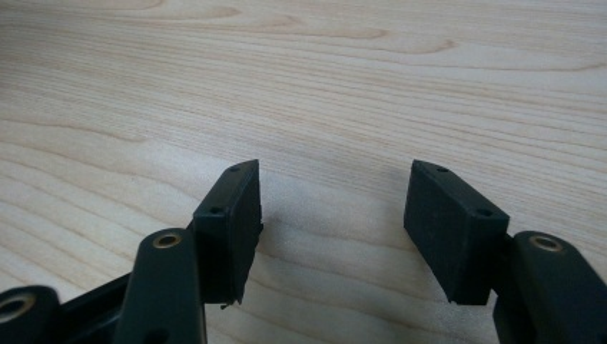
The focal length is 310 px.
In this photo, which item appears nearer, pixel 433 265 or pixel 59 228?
pixel 433 265

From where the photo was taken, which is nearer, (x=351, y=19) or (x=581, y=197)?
(x=581, y=197)

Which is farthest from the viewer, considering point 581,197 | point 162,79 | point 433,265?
point 162,79

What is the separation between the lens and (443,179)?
3.13 inches

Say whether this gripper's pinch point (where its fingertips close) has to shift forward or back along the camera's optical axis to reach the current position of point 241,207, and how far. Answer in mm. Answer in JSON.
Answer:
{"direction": "back", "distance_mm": 37}

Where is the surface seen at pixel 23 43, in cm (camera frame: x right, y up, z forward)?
(-15.8, 7.2, 17.5)

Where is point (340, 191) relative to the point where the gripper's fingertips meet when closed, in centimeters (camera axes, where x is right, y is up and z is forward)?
(0.5, -0.1, 0.4)

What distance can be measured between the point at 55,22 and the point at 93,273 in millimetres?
165

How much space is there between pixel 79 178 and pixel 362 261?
0.382 ft

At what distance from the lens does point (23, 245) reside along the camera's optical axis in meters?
0.113

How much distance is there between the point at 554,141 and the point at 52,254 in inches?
7.61

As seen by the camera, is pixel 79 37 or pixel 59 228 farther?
pixel 79 37

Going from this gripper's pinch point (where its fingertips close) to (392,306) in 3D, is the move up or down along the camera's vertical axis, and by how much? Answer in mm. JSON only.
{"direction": "down", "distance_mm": 35}

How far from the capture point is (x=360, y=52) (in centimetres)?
15.4

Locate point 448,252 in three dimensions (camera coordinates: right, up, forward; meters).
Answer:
(0.034, -0.019, 0.072)

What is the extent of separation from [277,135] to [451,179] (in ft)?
0.240

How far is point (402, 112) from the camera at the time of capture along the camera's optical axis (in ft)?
0.437

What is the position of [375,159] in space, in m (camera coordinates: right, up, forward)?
(0.028, 0.005, 0.122)

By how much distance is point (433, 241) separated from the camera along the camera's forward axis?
0.079 metres

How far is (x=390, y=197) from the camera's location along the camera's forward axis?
0.373ft

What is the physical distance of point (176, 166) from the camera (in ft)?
0.414

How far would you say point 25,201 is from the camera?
122 mm

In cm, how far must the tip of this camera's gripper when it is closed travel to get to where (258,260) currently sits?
3.4

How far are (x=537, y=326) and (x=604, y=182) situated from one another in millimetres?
95

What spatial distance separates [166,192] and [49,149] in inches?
2.46

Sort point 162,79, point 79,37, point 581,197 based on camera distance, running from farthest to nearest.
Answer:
point 79,37 → point 162,79 → point 581,197

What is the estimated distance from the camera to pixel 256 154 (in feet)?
0.417
